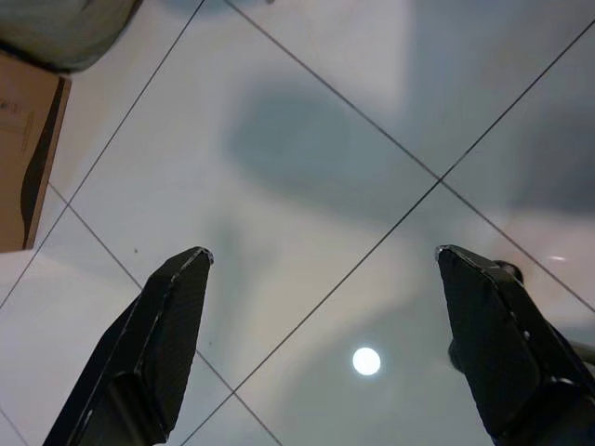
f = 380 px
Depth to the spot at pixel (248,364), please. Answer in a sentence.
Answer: The distance between the camera and the spot at pixel (248,364) comes out to 71.1 centimeters.
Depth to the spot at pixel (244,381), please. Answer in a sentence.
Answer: The distance between the camera and the spot at pixel (244,381) comes out to 71.5 centimeters.
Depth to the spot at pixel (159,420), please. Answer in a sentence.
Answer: The distance between the camera and the spot at pixel (159,420) comes out to 7.6 centimeters.
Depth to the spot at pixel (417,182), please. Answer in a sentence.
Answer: The distance between the camera and the spot at pixel (417,182) comes out to 63.4 centimeters.
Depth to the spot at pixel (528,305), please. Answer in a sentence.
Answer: The distance between the camera and the spot at pixel (528,305) comes out to 7.9 centimeters.
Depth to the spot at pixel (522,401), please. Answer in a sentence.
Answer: The distance between the camera and the spot at pixel (522,401) comes out to 7.1 centimeters.
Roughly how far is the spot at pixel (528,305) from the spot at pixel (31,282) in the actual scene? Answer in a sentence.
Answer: Going straight from the spot at pixel (528,305) to the spot at pixel (31,282) covers 101.7 centimeters.
